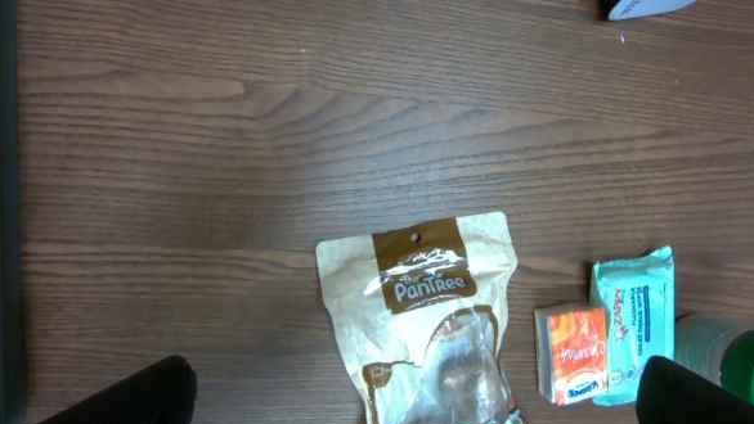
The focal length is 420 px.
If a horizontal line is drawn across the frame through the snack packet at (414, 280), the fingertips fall below it.
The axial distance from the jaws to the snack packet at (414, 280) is 192 millimetres.
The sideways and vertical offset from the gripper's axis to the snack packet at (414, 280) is 5 millimetres right and 97 millimetres down.
